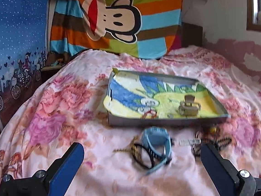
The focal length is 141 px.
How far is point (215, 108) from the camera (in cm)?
42.9
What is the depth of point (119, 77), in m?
0.493
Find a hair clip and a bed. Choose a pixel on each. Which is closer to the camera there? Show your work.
Hair clip: pixel (188, 107), depth ≈ 36.8 cm
Bed: pixel (121, 191), depth ≈ 17.0 cm
Comparison: 17.0 < 36.8
Closer to the camera: bed
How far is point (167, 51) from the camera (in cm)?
134.2
